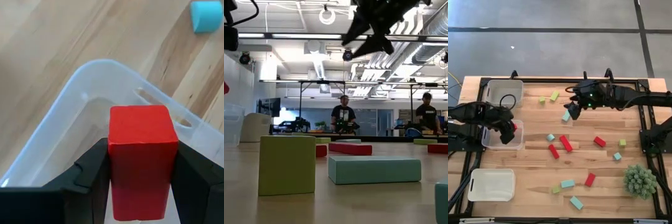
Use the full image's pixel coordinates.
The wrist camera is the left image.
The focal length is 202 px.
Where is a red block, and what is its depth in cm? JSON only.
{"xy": [141, 137], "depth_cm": 8.5}
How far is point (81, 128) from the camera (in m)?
0.21
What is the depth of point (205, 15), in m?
0.23
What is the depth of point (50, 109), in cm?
20.6
